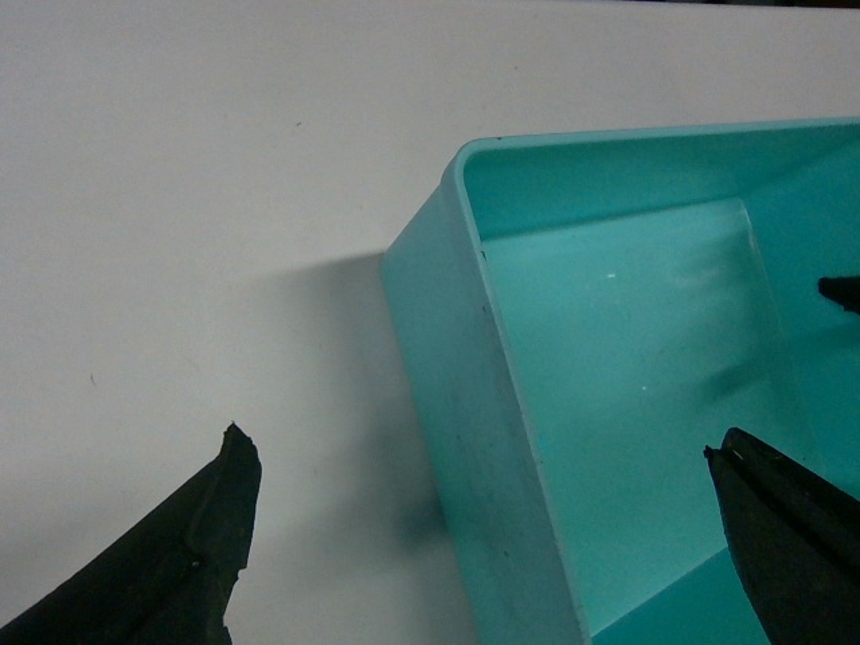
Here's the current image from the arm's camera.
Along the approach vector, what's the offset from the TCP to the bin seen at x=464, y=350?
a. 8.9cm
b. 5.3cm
a
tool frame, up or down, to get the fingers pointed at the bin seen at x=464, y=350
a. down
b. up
a
